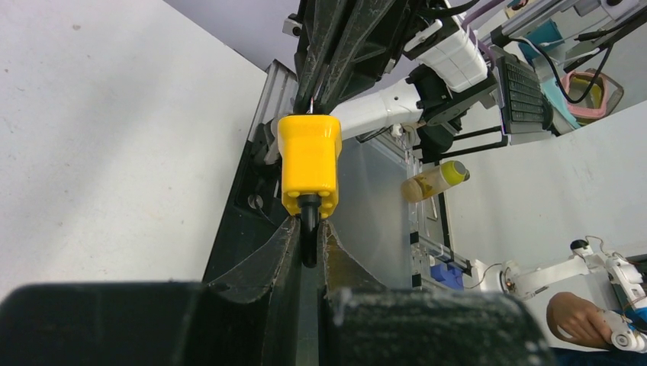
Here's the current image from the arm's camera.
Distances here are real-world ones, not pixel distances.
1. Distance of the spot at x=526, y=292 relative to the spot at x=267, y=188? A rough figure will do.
775 mm
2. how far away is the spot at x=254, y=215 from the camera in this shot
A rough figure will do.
590 mm
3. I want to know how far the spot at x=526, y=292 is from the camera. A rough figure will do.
899 mm
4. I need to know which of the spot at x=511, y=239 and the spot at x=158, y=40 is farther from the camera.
The spot at x=511, y=239
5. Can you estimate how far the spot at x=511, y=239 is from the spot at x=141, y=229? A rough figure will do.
2353 mm
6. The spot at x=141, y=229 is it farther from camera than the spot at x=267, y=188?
No
